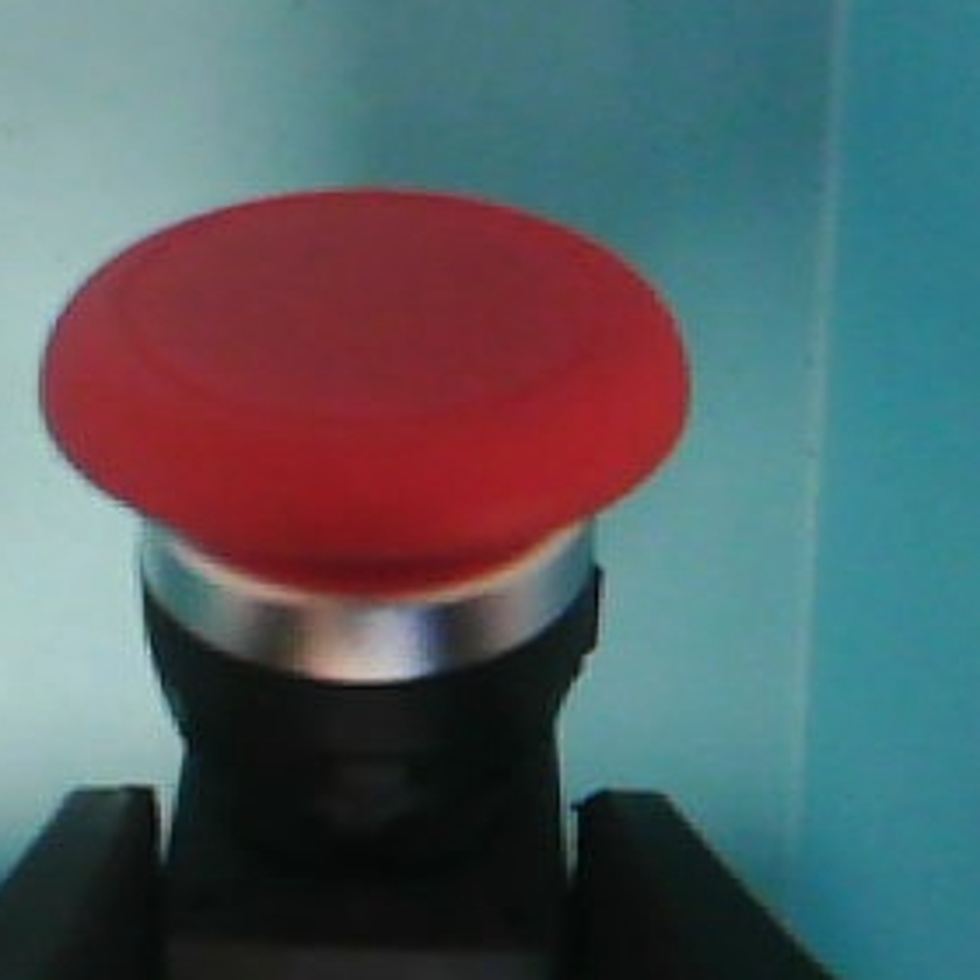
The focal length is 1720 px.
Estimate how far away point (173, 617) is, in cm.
11.0
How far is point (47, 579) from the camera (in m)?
0.21
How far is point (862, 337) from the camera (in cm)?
20.2
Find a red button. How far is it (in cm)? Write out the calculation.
Location: (358, 393)
Edges: (43, 390), (684, 390)
Apparent size = 684 - 43 = 641 px
True size ≈ 4.1 cm
Depth = focal length · true size / apparent size = 1720 · 4.1 / 641 = 11.0 cm
